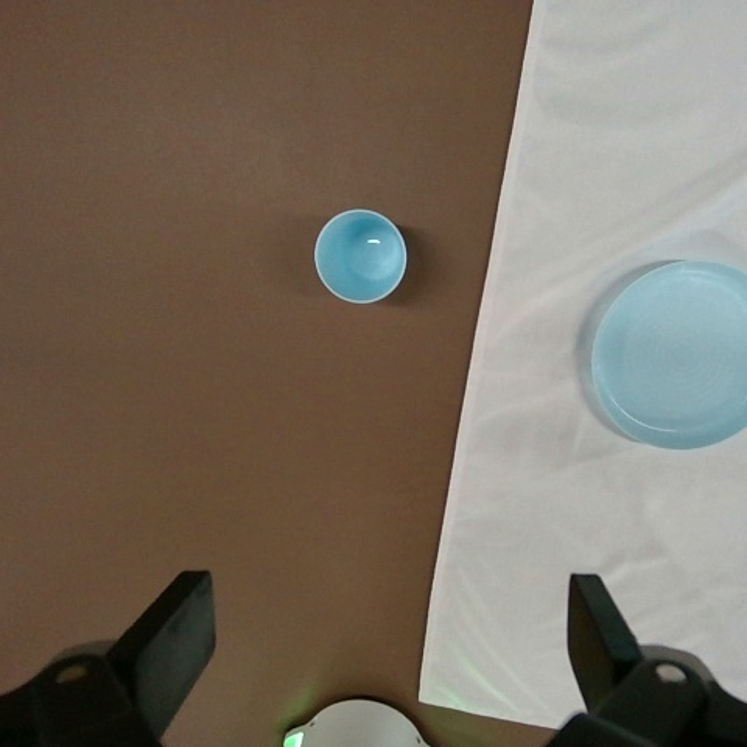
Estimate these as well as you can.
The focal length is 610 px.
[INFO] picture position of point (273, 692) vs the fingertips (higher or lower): lower
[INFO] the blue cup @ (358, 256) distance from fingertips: 0.45 meters
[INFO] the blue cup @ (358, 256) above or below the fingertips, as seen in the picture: above
